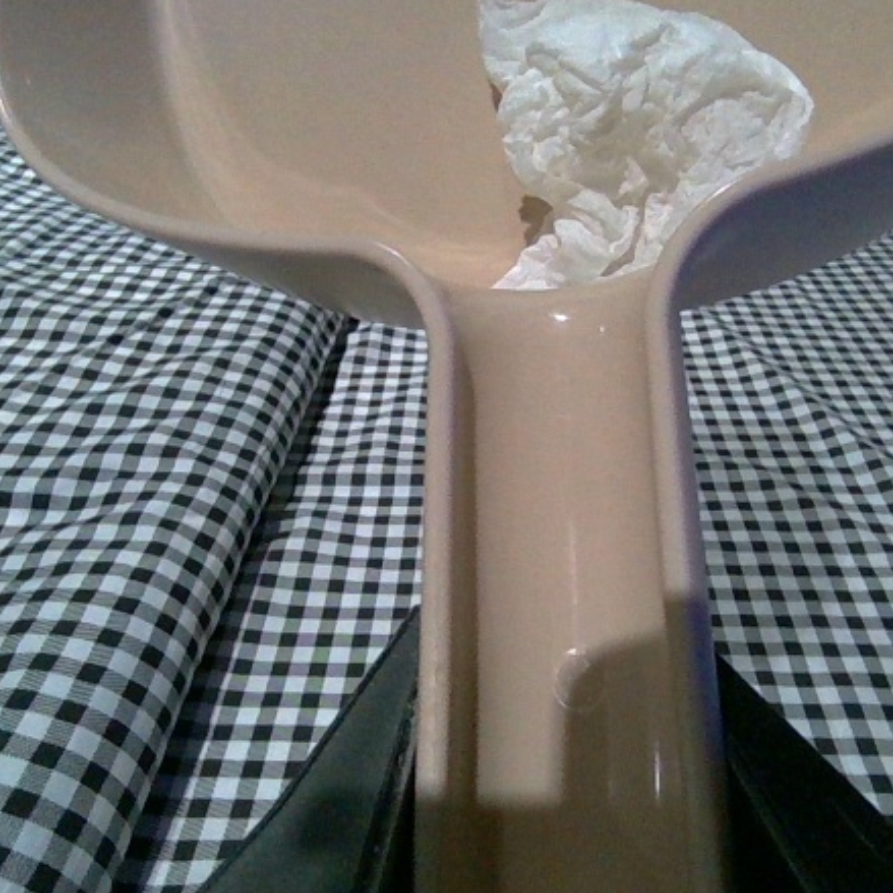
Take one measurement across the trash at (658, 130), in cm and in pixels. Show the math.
Physical span ≈ 5.5 cm
Endpoints: (504, 140), (808, 121)
Apparent span = √((808 - 504)² + (140 - 121)²) = 305 px
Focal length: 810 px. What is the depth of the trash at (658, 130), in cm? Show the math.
Depth = focal length × physical span / apparent span = 810 × 5.5 / 305 = 14.6 cm
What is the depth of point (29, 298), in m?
0.60
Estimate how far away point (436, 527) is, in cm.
8.2
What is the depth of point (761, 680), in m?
0.45
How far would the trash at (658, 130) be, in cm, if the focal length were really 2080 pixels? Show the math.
Depth = focal length × physical span / apparent span = 2080 × 5.5 / 305 = 37.5 cm
